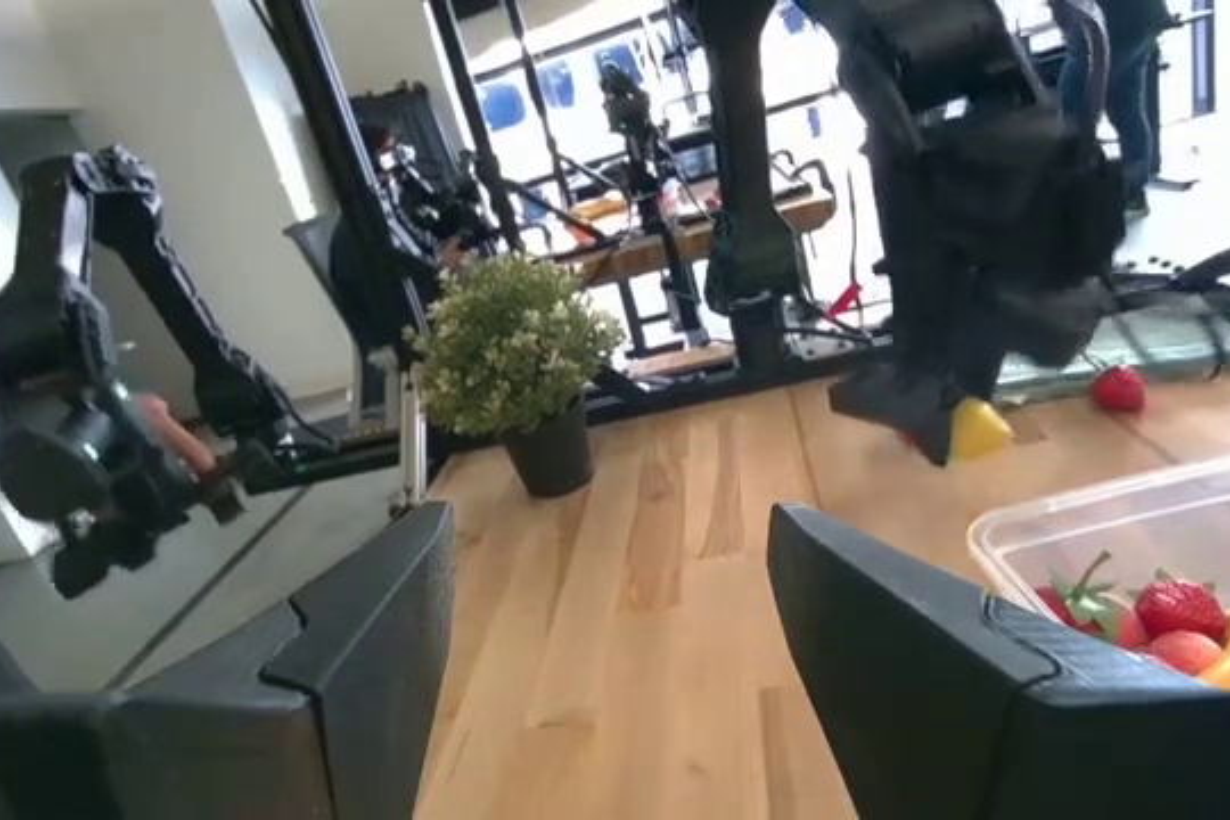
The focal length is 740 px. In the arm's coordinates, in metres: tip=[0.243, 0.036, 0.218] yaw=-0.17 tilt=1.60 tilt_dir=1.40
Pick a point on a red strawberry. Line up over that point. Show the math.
Red strawberry: pixel (1181, 607)
Where the gripper would land: below the image
Offset right in the image ≈ 0.210 m
Offset up in the image ≈ 0.177 m
Image right, in the arm's axes = (cos(yaw), sin(yaw)) = (cos(-0.17), sin(-0.17)) = (0.986, -0.169)
Image up, in the arm's axes = (-sin(yaw), cos(yaw)) = (0.169, 0.986)
Move = offset right × image right + offset up × image up = 0.210 × (0.986, -0.169) + 0.177 × (0.169, 0.986) = (0.237, 0.139) m
New position = tip + move = (0.243, 0.036) + (0.237, 0.139) = (0.480, 0.175) m
Distance to move = √(0.237² + 0.139²) = 0.275 m
Already lined up (within 0.02 m)? 0.275 ≥ 0.02, so no
